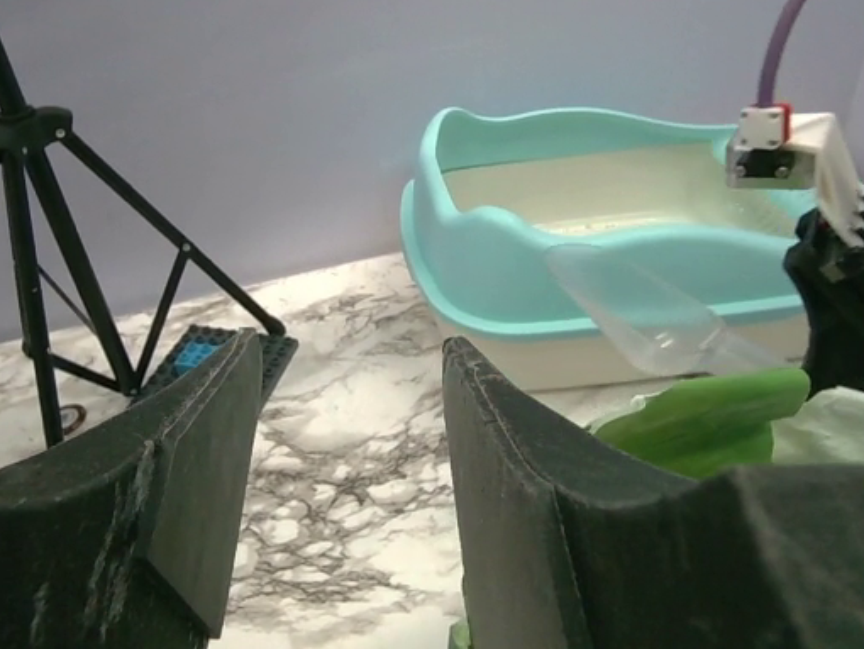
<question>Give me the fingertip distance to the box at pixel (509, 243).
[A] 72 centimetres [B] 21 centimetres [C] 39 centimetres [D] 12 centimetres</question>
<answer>[C]</answer>
